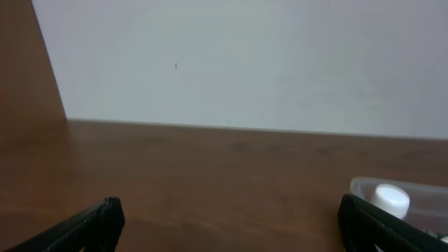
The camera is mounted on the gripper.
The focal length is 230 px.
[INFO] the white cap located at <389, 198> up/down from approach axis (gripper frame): 95mm down.
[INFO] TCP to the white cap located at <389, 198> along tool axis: 104mm.
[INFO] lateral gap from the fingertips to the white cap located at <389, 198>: 166mm right.
